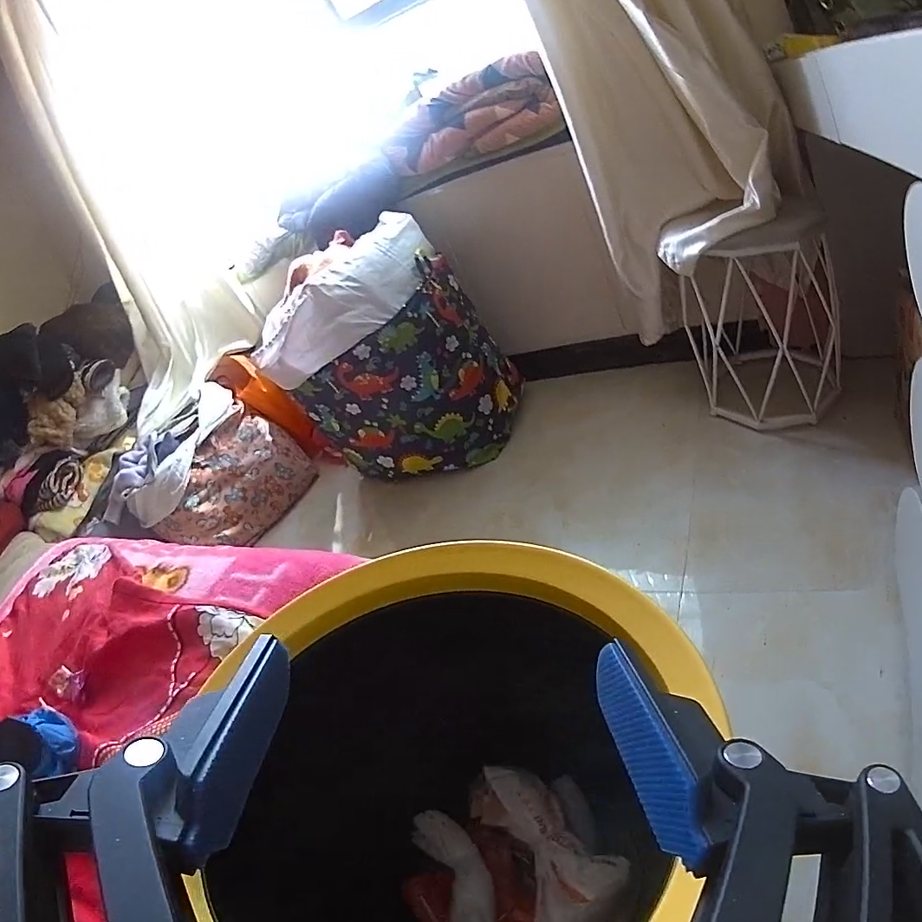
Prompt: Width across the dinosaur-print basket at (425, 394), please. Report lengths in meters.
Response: Around 0.497 m, I'd say.

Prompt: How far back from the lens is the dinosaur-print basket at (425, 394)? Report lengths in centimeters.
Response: 120.2 cm, roughly.

